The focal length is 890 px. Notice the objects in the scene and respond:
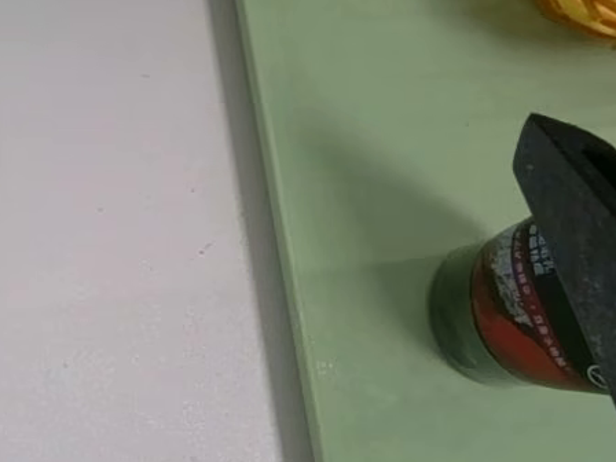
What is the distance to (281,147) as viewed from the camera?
306 millimetres

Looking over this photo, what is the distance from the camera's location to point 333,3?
0.325 metres

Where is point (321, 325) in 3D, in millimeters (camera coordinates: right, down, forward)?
(2, 30, 298)

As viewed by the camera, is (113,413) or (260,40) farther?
(260,40)

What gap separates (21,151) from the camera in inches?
10.76

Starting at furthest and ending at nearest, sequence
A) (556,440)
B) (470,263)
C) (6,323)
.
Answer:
(556,440), (470,263), (6,323)

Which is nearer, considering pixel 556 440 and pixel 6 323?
pixel 6 323

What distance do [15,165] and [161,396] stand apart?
0.086m

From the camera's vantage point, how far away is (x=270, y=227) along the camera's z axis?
0.986 ft

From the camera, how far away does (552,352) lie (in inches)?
10.53

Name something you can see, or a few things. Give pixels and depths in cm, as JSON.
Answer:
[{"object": "green tray", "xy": [377, 76], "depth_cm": 32.5}, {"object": "dark cone packet", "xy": [502, 312], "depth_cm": 27.7}]

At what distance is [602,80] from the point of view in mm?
361

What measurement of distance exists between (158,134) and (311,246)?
2.47 inches

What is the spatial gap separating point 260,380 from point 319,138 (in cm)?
8.5

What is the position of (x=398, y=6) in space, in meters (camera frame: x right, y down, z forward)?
(0.032, -0.083, 0.335)

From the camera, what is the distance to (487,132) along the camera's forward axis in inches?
13.30

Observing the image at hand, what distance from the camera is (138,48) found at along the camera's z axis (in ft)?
0.969

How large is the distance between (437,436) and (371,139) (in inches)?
3.95
